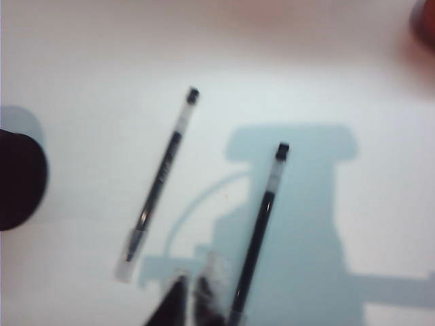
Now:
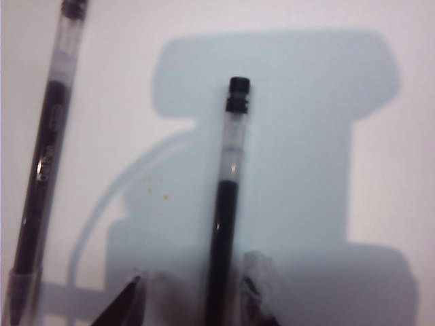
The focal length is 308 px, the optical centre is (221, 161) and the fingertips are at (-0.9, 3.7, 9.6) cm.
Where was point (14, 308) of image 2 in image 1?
[130, 249]
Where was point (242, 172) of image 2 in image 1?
[278, 190]
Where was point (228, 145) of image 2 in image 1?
[273, 174]
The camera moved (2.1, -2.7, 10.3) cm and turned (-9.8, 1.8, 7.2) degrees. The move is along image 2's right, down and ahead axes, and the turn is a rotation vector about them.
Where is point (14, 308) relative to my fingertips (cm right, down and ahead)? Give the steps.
In image 1: (130, 249)
Lens distortion: small
Without the rotation = (130, 249) rotated by (9.8, -1.8, -7.2) degrees = (131, 206)
Disparity in x = 131 − 14 = 117 px
Pixels from centre = 131 − 221 = -90 px
Depth = (focal length × move right − pixels from centre × move ahead) ÷ disparity = (308 × 2.1 − (-90) × 10.3) ÷ 117 = (646.8 − (-927)) ÷ 117 = 1573.8 ÷ 117 = 13.5 cm
Right of the camera = (x − centre x) × depth ÷ focal length = (14 − 221) × 13.5 ÷ 308 = -9.1 cm
Down from the camera = (y − centre y) × depth ÷ focal length = (308 − 161) × 13.5 ÷ 308 = 6.4 cm
From the fingertips = (right, down, depth) − fingertips = (-9.1, 6.4, 13.5) − (-0.9, 3.7, 9.6) = (-8.2, 2.7, 3.9) cm
Would closing now pinch that exact spot? no
